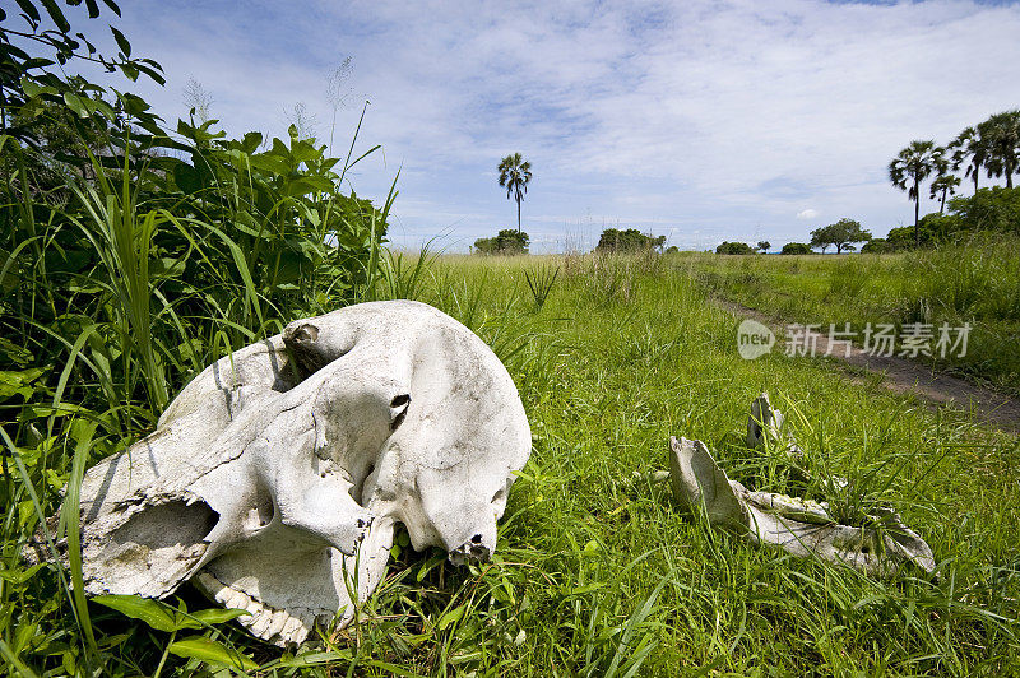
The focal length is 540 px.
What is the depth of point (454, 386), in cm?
106.7
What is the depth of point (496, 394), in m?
1.085
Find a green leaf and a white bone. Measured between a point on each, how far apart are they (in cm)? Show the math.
Green leaf: at (142, 611), depth ≈ 76.7 cm
White bone: at (311, 469), depth ≈ 89.2 cm
Difference across the image ≈ 25.8 cm
Depth difference = 89.2 − 76.7 = 12.5 cm
Total distance = √(difference across the image² + depth difference²) = √(25.8² + 12.5²) = 28.7 cm
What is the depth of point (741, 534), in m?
1.202
